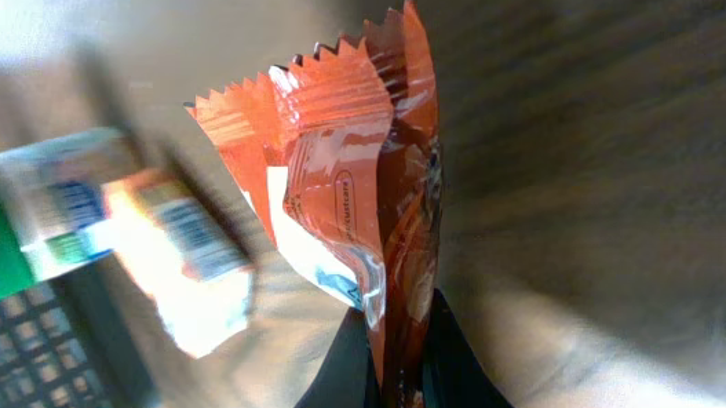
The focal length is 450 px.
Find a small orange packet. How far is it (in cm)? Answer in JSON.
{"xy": [320, 130], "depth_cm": 8.1}
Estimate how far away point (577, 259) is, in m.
0.08
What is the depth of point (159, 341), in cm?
36.5
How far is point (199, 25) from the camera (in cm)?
14.8
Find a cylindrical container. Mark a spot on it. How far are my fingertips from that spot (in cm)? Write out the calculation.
Where the fingertips would meet: pixel (390, 332), depth ≈ 9.5 cm
Cylindrical container: pixel (32, 232), depth ≈ 19.6 cm
Forward = object depth − fingertip depth = 19.6 − 9.5 = 10.1 cm
Right of the fingertips ≈ -15.9 cm
Down from the fingertips ≈ -0.6 cm
Distance = √(forward² + right² + down²) = √(10.1² + (-15.9)² + (-0.6)²) = 18.8 cm
